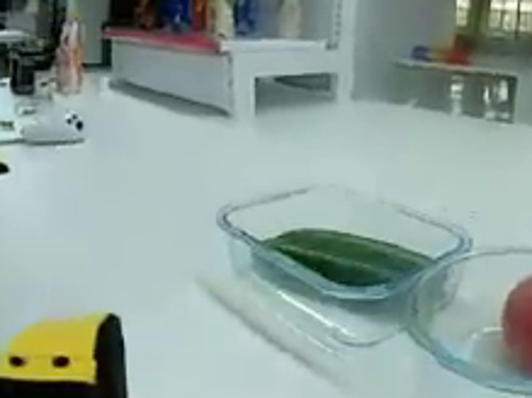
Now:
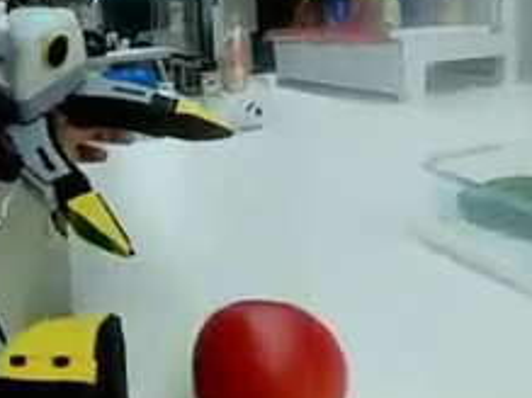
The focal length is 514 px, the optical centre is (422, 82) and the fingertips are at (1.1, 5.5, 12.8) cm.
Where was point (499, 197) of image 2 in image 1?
[286, 266]
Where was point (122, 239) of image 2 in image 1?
out of view
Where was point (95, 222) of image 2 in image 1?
out of view
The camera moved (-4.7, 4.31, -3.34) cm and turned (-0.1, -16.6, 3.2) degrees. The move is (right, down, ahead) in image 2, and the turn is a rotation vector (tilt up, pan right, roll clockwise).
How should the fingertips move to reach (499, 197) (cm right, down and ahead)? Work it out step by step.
In image 1: (286, 266)
Lens distortion: too large to triangulate
Depth ≈ 38.1 cm
Right of the camera ≈ 5.8 cm
Down from the camera ≈ 8.8 cm
Offset = (right, down, depth) − fingertips = (5.8, 8.8, 38.1) − (1.1, 5.5, 12.8) = (4.7, 3.3, 25.3) cm
Would closing now pinch that exact spot? no
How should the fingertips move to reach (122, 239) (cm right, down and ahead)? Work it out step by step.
In image 1: out of view, so can't triangulate
Depth ≈ 25.9 cm
Right of the camera ≈ -17.9 cm
Down from the camera ≈ 9.4 cm
Offset = (right, down, depth) − fingertips = (-17.9, 9.4, 25.9) − (1.1, 5.5, 12.8) = (-19.0, 3.9, 13.1) cm
Would closing now pinch that exact spot? no
